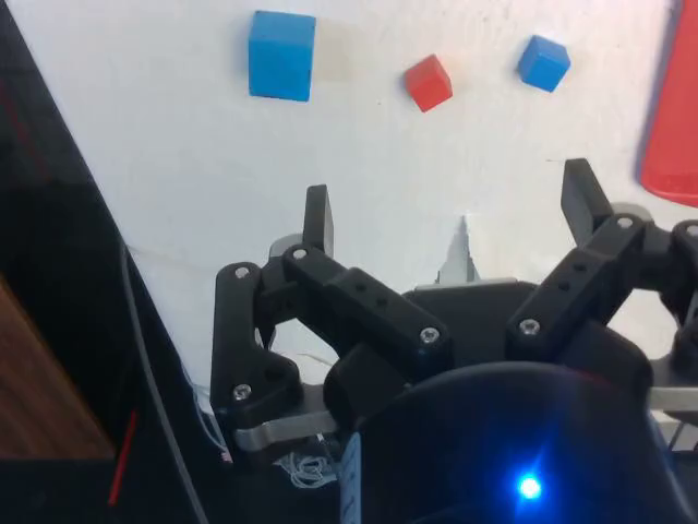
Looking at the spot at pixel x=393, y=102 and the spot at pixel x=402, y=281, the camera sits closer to the spot at pixel x=393, y=102.
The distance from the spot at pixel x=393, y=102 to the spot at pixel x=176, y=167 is 22.6 cm.
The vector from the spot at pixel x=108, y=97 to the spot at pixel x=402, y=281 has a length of 36.6 cm.
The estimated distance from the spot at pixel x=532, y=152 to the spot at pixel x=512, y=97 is 6.6 cm.
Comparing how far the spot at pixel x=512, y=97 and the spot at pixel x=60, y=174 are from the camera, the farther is the spot at pixel x=60, y=174.
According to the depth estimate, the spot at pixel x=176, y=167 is 66.0 cm from the camera.
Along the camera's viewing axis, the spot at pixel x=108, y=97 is 60.5 cm out.
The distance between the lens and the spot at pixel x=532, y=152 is 63.6 cm.
